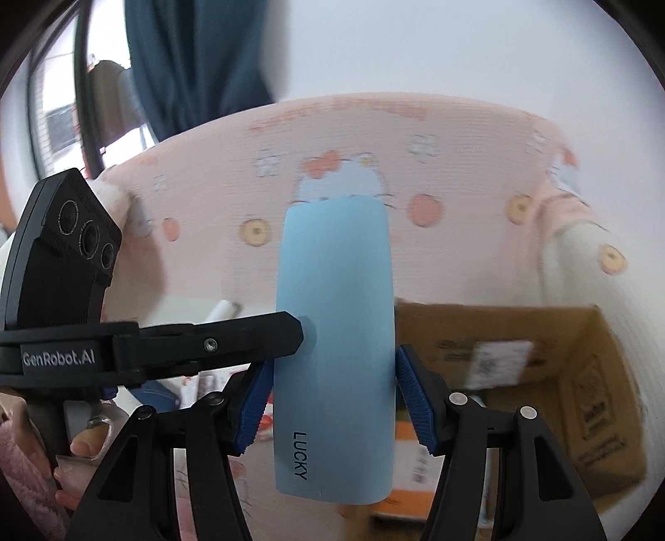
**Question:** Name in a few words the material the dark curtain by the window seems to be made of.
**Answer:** Woven fabric

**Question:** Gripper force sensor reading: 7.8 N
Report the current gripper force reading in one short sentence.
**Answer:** The gripper force reading is 7.8 N.

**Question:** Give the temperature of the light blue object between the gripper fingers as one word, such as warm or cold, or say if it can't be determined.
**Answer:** Unknown

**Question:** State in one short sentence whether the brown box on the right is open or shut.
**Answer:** The brown box is open.

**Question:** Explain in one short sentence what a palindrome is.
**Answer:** A palindrome is a word or phrase that reads the same forwards and backwards.

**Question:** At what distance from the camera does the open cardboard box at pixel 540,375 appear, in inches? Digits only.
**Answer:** 10.4

